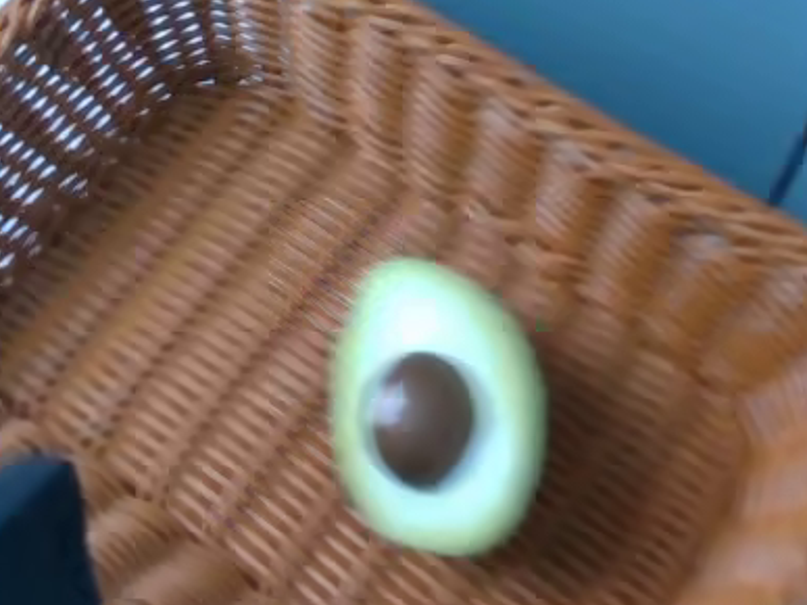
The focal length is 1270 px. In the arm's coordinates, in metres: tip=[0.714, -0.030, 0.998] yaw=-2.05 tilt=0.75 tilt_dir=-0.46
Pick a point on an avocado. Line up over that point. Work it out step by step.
Avocado: at (436, 403)
Spot straight below the gripper: (530, 593)
Gap right in the picture: about -0.027 m
Gap up in the picture: about 0.049 m
Picture right, in the arm's axes = (cos(yaw), sin(yaw)) = (cos(-2.05), sin(-2.05)) = (-0.461, -0.887)
Picture up, in the arm's axes = (-sin(yaw), cos(yaw)) = (0.887, -0.461)
Move = gap right * picture right + gap up * picture up = -0.027 * (-0.461, -0.887) + 0.049 * (0.887, -0.461) = (0.056, 0.001) m
New position = tip + move = (0.714, -0.030) + (0.056, 0.001) = (0.770, -0.029) m
Length of the move = sqrt(0.056^2 + 0.001^2) = 0.056 m
Already lined up (within 0.02 m)? 0.056 >= 0.02, so no
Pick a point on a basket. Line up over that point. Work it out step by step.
Basket: at (745, 291)
Spot straight below the gripper: (530, 593)
Gap right in the picture: about 0.067 m
Gap up in the picture: about 0.086 m
Picture right, in the arm's axes = (cos(yaw), sin(yaw)) = (cos(-2.05), sin(-2.05)) = (-0.461, -0.887)
Picture up, in the arm's axes = (-sin(yaw), cos(yaw)) = (0.887, -0.461)
Move = gap right * picture right + gap up * picture up = 0.067 * (-0.461, -0.887) + 0.086 * (0.887, -0.461) = (0.045, -0.099) m
New position = tip + move = (0.714, -0.030) + (0.045, -0.099) = (0.759, -0.129) m
Length of the move = sqrt(0.045^2 + (-0.099)^2) = 0.109 m
Already lined up (within 0.02 m)? 0.109 >= 0.02, so no
